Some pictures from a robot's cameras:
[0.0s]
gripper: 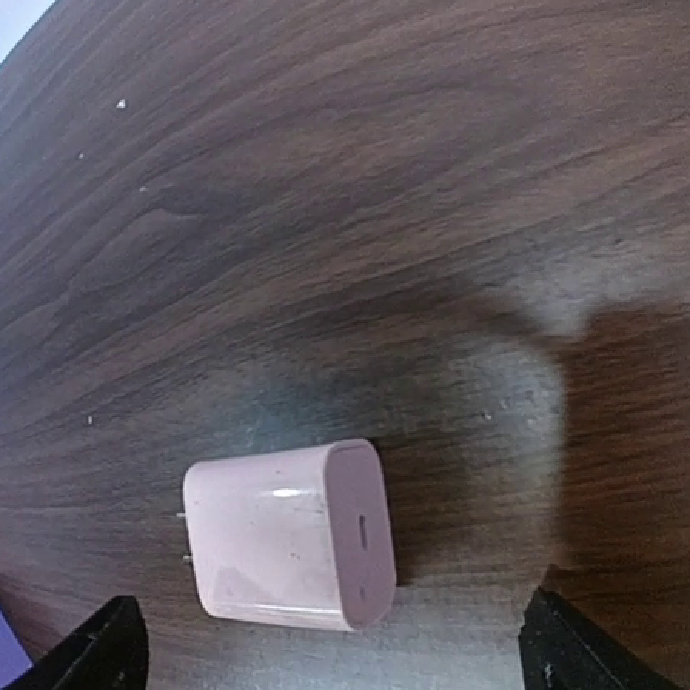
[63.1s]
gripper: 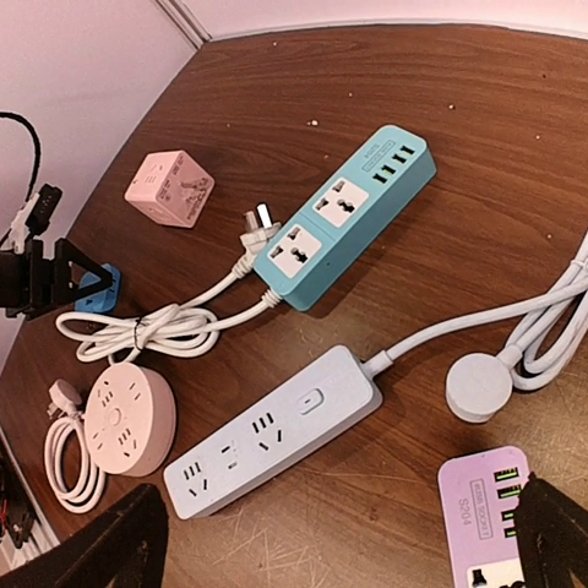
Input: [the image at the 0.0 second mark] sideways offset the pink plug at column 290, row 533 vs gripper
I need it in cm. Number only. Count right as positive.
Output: -0.9
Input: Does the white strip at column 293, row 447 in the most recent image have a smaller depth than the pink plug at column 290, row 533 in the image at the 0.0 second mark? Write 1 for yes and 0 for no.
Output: 0
